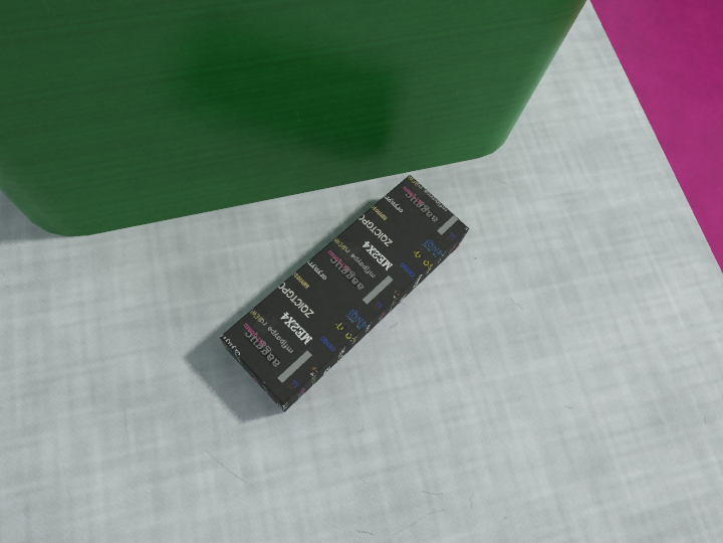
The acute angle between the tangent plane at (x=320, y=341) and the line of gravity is 90 deg.
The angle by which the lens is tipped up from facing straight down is 22 deg.
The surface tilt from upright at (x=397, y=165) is 0 deg.
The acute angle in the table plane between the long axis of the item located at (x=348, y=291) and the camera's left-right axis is 45 deg.
